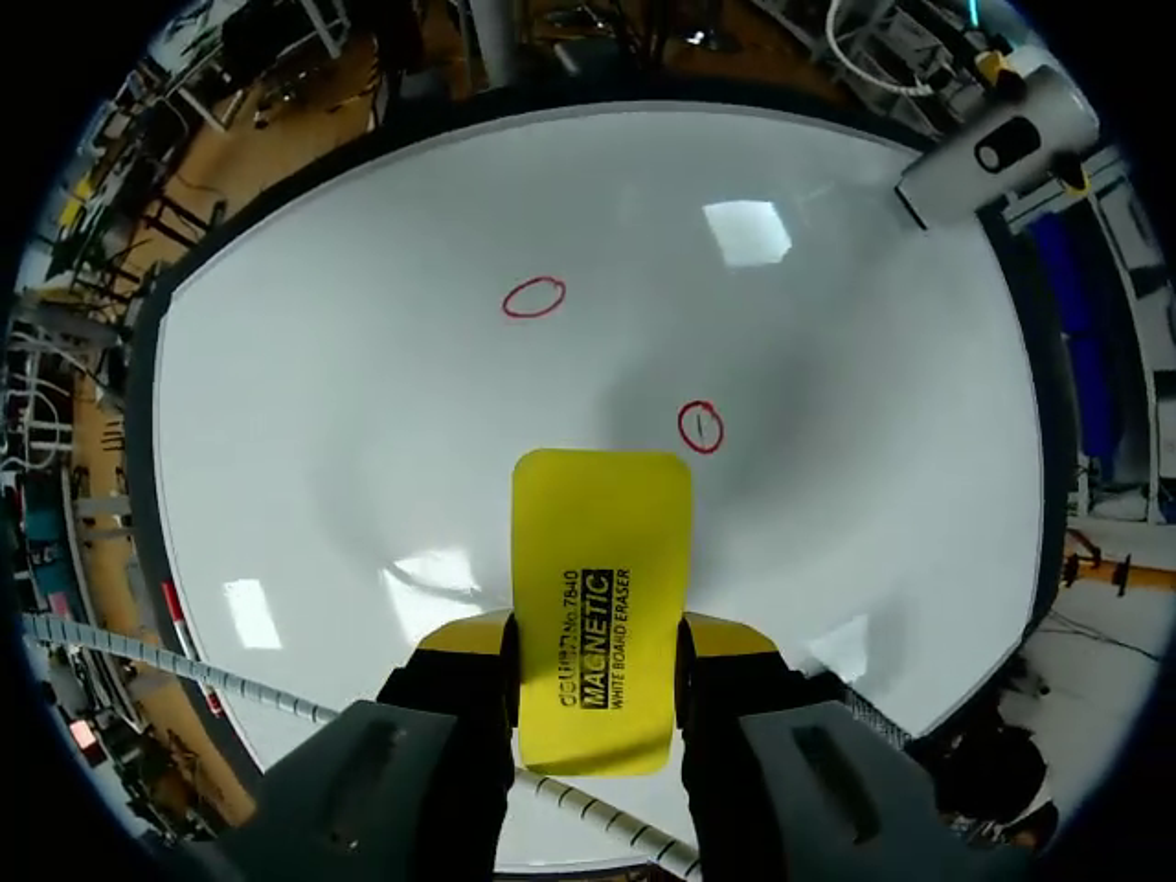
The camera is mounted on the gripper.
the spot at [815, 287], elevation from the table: 0.000 m.
